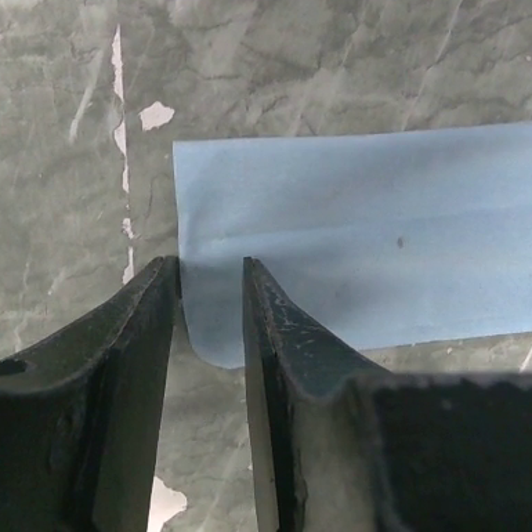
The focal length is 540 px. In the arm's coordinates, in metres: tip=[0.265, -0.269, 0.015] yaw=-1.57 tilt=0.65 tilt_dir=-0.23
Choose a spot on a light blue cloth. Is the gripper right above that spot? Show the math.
Light blue cloth: at (406, 238)
Spot straight below the gripper: (230, 265)
Error right in the picture ≈ 0.052 m
Error up in the picture ≈ 0.006 m
Picture right, in the arm's axes = (cos(yaw), sin(yaw)) = (cos(-1.57), sin(-1.57)) = (0.001, -1.000)
Picture up, in the arm's axes = (-sin(yaw), cos(yaw)) = (1.000, 0.001)
Move = error right × picture right + error up × picture up = 0.052 × (0.001, -1.000) + 0.006 × (1.000, 0.001) = (0.006, -0.052) m
New position = tip + move = (0.265, -0.269) + (0.006, -0.052) = (0.271, -0.321) m
Distance to move = √(0.006² + (-0.052)²) = 0.052 m
Lined up (within 0.02 m)? 0.052 ≥ 0.02, so no
